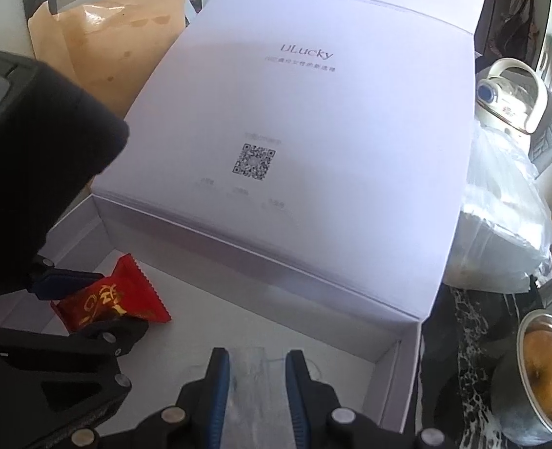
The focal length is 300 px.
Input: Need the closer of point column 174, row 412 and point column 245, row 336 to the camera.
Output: point column 174, row 412
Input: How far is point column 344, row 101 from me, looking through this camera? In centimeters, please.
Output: roughly 16.3 cm
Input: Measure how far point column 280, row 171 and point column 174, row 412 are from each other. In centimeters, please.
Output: roughly 12.5 cm
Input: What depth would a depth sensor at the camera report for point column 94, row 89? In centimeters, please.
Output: roughly 19.1 cm
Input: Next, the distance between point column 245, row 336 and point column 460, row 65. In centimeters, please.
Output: roughly 23.8 cm
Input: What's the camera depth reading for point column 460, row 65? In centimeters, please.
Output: roughly 16.0 cm
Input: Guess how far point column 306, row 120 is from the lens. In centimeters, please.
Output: roughly 16.3 cm
